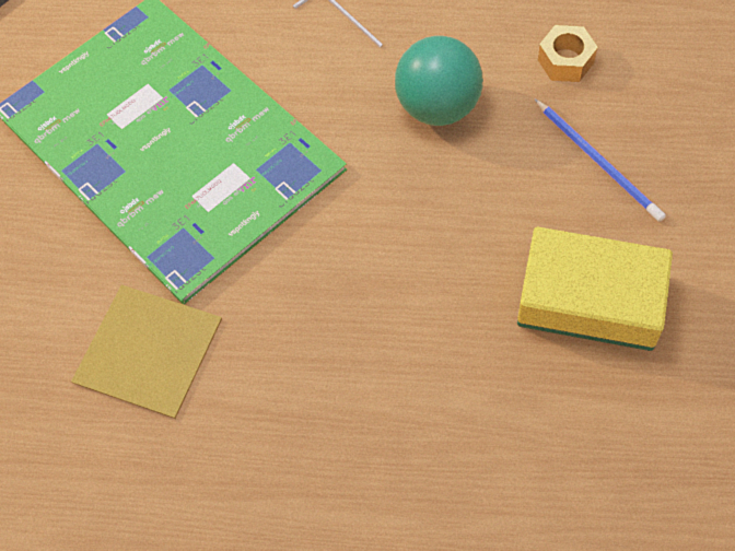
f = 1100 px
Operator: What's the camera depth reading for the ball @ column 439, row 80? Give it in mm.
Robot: 791
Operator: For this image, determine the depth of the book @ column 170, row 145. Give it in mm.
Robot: 839
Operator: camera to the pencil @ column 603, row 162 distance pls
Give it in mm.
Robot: 816
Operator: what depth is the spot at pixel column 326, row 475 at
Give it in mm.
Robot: 725
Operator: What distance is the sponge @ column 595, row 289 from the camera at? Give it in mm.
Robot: 735
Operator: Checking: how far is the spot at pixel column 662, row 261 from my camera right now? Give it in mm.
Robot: 742
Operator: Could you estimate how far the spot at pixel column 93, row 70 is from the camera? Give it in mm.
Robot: 875
